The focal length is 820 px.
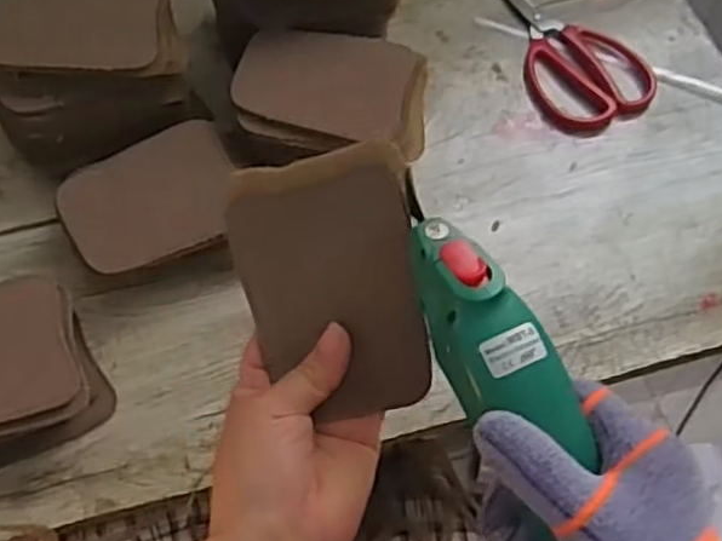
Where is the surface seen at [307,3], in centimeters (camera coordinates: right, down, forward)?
(-4.0, -19.5, 60.2)

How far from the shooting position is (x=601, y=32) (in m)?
0.747

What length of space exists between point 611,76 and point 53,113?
447 mm

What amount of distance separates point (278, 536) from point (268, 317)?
10.9 centimetres

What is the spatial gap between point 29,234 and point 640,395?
91.5 cm

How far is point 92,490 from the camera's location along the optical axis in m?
0.485

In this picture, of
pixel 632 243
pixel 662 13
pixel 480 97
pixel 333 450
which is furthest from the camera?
pixel 662 13

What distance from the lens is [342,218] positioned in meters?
0.385

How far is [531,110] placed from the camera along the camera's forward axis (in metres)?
0.681

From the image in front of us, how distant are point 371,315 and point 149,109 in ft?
0.936

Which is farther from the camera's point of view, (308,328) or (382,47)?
(382,47)

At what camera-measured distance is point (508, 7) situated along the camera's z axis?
0.737m

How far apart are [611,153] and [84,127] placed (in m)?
0.403

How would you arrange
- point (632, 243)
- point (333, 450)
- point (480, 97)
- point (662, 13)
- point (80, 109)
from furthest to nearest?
point (662, 13) → point (480, 97) → point (632, 243) → point (80, 109) → point (333, 450)

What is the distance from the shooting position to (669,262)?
610mm

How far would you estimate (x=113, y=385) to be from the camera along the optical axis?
521 millimetres

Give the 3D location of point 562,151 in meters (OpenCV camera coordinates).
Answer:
(0.159, -0.094, 0.659)

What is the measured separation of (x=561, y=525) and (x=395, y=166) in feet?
0.547

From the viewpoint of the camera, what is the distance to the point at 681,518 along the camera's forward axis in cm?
30.8

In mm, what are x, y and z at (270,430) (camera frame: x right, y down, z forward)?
(-41, 72, 368)

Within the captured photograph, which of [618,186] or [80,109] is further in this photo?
[618,186]

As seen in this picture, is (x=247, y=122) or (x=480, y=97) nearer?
(x=247, y=122)

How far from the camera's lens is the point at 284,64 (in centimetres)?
59.1
